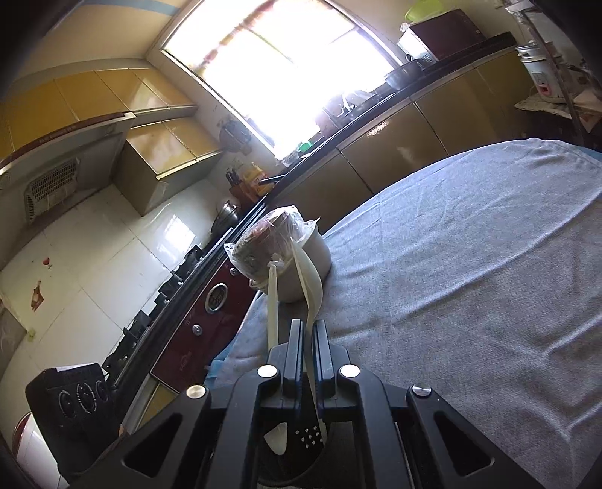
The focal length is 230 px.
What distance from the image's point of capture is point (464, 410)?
12.0 centimetres

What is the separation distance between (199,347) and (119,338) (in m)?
0.619

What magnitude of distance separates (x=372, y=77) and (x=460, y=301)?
168.0 centimetres

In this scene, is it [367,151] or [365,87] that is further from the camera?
[365,87]

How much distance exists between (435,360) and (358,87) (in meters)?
1.700

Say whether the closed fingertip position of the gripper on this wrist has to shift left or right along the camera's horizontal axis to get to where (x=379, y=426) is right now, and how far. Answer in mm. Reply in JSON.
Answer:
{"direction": "right", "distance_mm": 19}

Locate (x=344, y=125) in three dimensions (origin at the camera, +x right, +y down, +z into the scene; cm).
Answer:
(24.1, -85.2, 120.5)

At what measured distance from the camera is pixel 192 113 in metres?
1.354

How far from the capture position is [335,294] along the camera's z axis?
1.243 ft

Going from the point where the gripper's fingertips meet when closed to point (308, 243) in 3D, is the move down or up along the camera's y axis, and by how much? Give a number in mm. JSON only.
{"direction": "up", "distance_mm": 75}

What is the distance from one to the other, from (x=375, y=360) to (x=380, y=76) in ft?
5.736

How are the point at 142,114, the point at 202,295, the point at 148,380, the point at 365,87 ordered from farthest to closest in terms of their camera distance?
1. the point at 365,87
2. the point at 142,114
3. the point at 202,295
4. the point at 148,380

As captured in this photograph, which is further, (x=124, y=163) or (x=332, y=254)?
(x=124, y=163)

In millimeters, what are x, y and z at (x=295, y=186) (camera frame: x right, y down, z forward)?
(-45, -383, 1081)

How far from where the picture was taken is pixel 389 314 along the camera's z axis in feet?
0.855

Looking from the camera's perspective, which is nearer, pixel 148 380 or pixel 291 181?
pixel 148 380

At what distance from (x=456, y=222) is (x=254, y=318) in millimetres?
469

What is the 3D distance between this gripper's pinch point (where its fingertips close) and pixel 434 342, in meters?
0.142

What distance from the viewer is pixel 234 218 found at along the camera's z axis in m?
1.442

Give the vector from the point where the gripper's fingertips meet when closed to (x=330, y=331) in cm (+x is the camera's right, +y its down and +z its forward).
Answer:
(3.5, 5.7, 19.0)

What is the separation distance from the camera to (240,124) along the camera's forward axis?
1425mm

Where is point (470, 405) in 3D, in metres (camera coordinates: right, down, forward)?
(0.128, 0.108, 0.119)

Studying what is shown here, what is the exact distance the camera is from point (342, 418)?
6.5 centimetres

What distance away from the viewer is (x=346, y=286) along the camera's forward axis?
0.372 m

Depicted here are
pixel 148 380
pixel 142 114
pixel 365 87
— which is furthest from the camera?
pixel 365 87

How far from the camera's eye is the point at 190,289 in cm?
58.4

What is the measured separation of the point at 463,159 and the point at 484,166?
0.081 metres
